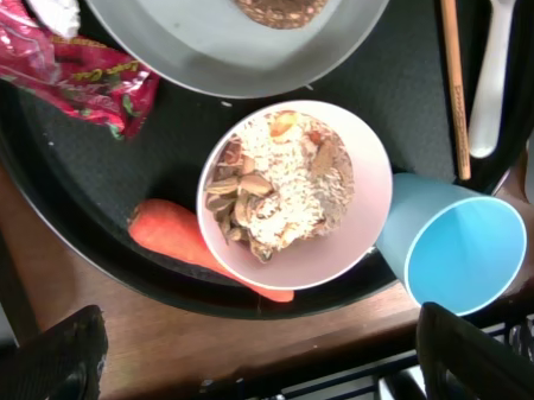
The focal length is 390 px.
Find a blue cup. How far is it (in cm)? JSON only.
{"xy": [451, 243], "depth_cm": 26.9}
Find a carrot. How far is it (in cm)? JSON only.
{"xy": [164, 228], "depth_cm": 23.5}
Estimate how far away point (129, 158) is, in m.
0.250
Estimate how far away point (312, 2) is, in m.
0.214
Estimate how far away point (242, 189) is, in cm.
24.5
